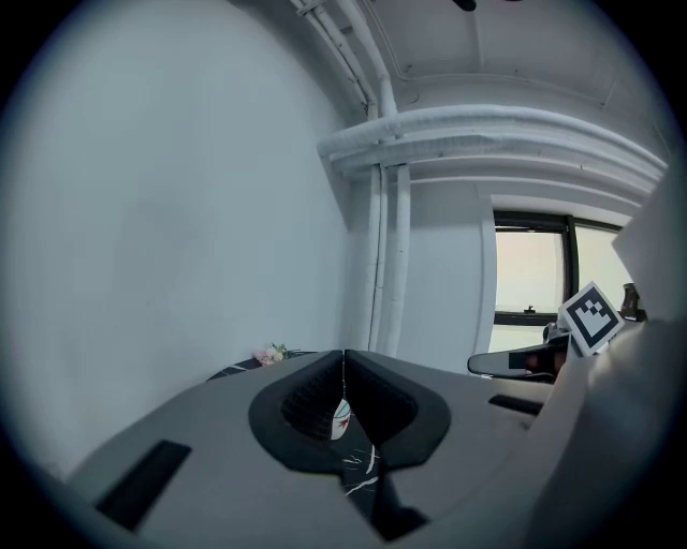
The distance between the lens and the point at (335, 360) is 100mm.
From where the picture was taken, the point at (449, 303) is about 1072mm away.
A string stretched from the point at (349, 265) to the point at (406, 171) would measure 907mm.
From where the picture was taken, the point at (379, 336) is about 1074mm away.
Of the point at (406, 171) and the point at (349, 265), the camera is closer to the point at (406, 171).
The distance separating the point at (379, 336) and the point at (352, 173) is roughly 1412mm.
From the lens, the point at (437, 221) is about 1145mm away.
Seen from the camera, the point at (352, 173) lies at a depth of 1363mm.
